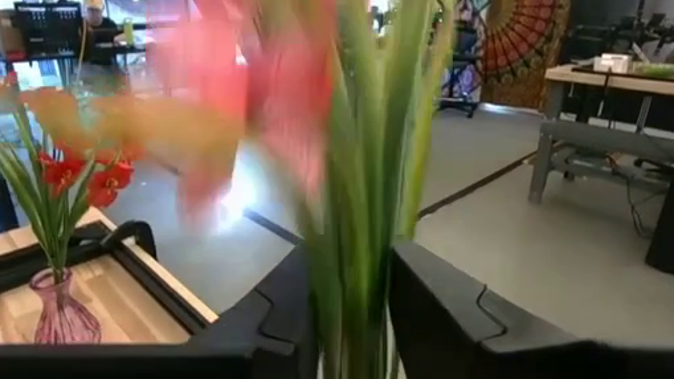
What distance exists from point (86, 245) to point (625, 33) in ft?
9.541

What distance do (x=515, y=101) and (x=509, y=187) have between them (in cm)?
189.6

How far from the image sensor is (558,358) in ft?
0.149

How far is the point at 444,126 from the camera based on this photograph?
4.322m

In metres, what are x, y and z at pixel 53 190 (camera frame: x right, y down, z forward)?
(-0.233, 0.001, 0.343)

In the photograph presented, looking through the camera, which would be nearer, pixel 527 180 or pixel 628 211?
pixel 628 211

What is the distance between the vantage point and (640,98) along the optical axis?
2.410 metres

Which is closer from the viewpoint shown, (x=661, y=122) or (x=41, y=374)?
(x=41, y=374)

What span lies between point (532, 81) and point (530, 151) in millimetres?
1023

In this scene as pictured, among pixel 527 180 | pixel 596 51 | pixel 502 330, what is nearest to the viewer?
pixel 502 330

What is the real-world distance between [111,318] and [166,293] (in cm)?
6.8

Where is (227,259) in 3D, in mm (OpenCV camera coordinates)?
(-550, 346, 2134)

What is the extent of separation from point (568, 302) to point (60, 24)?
12.995ft

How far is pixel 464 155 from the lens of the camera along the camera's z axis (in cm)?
357.1

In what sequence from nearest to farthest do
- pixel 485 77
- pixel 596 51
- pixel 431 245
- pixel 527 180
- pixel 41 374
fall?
pixel 41 374
pixel 431 245
pixel 596 51
pixel 527 180
pixel 485 77

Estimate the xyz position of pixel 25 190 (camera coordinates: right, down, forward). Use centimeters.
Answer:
(-25.3, 0.1, 33.8)

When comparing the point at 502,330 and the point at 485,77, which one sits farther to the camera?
the point at 485,77

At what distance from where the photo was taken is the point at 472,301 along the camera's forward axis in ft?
0.234

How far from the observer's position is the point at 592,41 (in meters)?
2.590

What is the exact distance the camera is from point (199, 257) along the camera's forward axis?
2140mm

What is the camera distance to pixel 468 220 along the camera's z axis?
256.1 cm

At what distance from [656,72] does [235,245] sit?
236.6 cm

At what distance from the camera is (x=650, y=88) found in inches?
83.70
